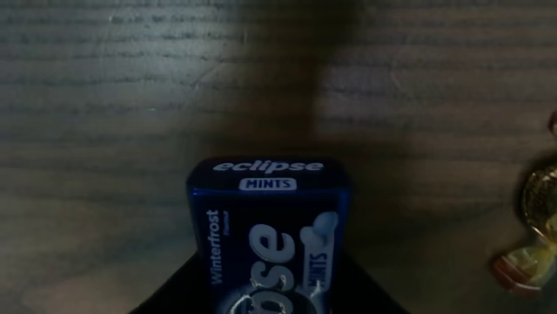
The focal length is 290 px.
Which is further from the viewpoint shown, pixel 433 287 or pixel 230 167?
pixel 433 287

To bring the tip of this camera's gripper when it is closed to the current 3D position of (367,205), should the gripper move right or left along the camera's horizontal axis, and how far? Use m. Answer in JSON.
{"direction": "right", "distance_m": 0.028}

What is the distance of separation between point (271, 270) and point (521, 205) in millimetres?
83

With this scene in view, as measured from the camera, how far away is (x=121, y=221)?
9.0cm

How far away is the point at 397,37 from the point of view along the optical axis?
0.073 m

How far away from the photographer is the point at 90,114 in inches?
3.10

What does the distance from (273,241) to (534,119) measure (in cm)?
8.2

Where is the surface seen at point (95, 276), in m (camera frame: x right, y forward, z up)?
(-0.063, 0.098, -0.040)

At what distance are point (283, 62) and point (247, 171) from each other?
3.0cm

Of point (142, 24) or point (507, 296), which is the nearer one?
point (142, 24)

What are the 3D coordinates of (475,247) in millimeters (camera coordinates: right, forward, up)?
(67, 95, -29)

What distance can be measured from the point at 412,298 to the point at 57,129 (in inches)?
5.04

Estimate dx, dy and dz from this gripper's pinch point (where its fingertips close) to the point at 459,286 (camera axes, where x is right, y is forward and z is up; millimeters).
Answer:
(65, 2, -15)

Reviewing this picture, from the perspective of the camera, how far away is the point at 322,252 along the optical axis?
6.6 cm

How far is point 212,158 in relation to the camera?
77 millimetres

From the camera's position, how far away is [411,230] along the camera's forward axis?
3.65 inches

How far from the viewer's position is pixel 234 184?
0.064 m

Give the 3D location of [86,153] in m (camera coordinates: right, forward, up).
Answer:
(-0.056, 0.083, 0.002)

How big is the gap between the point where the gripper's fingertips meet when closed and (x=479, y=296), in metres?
0.075

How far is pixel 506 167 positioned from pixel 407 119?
3.6 centimetres

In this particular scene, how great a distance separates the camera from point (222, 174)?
0.067 meters

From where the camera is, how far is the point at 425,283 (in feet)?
0.329

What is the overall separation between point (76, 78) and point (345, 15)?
0.073m

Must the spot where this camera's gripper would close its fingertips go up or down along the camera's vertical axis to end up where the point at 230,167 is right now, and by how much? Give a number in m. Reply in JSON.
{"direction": "up", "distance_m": 0.029}

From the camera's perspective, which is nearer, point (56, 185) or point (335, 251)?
point (335, 251)
